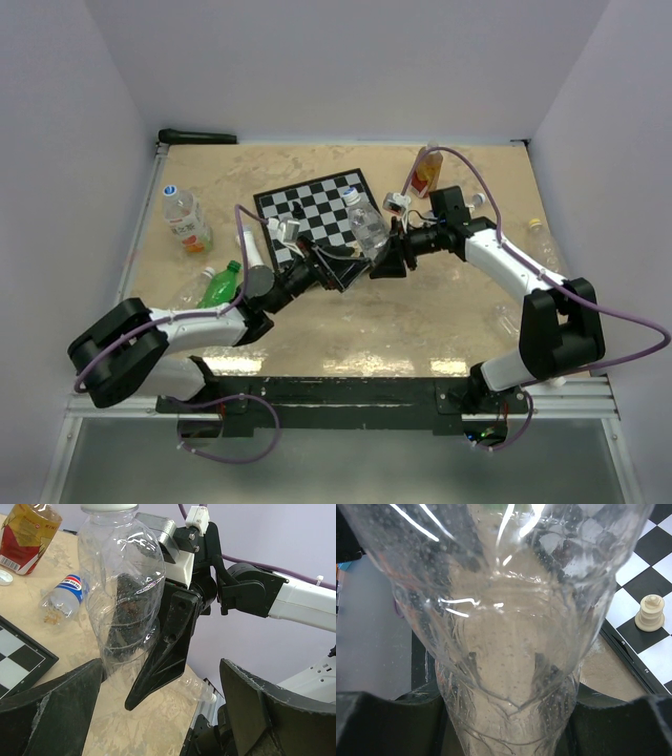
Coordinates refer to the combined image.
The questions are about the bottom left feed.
### What's the distance to the bottle at pixel (121, 593) from the camera position in mm?
132 mm from the camera.

### Between point (16, 579) and the bottle at pixel (121, 593), how far is it in mm?
Around 394 mm.

### What's the distance from my viewpoint to point (256, 515) in mm?
I'd say 580 mm.

### Camera distance of point (16, 579) in mm?
Depth: 402 mm.

### closer one? point (223, 731) / point (291, 609)
The nearer one is point (291, 609).

### Is point (266, 547) more remote from the camera than point (103, 557)? (yes/no)
Yes

### What's the range from the camera to point (159, 524) in mm?
Roughly 173 mm.

